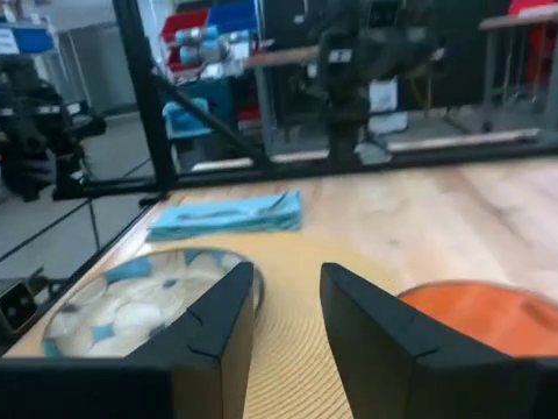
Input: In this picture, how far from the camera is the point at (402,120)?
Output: 3974 mm.
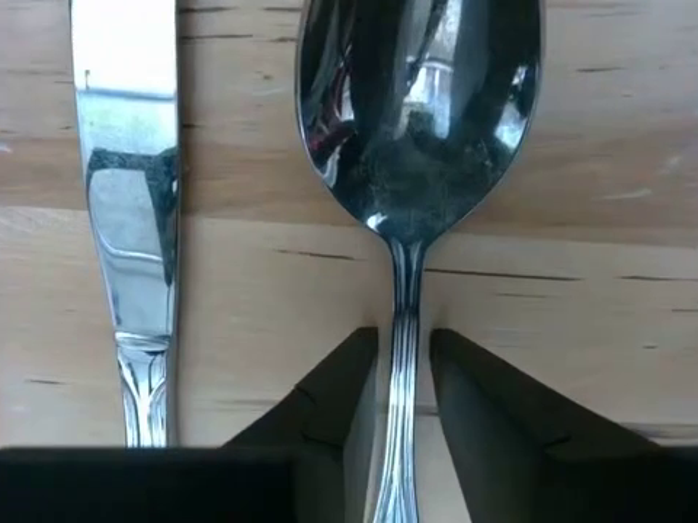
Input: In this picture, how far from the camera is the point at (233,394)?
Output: 108 mm.
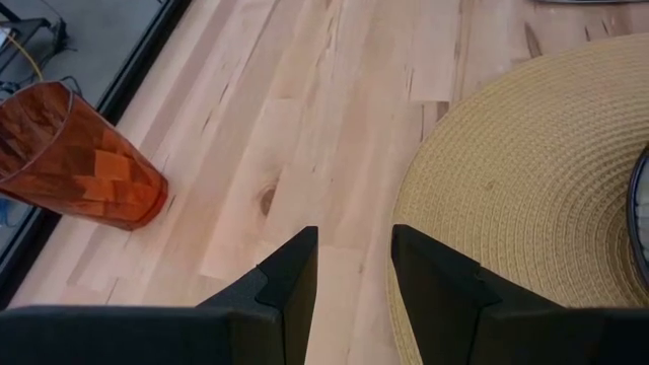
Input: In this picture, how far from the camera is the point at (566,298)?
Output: 193 mm.
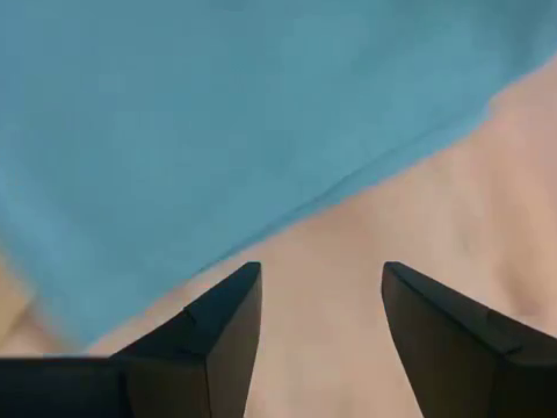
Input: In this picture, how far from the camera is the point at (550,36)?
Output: 169 mm.
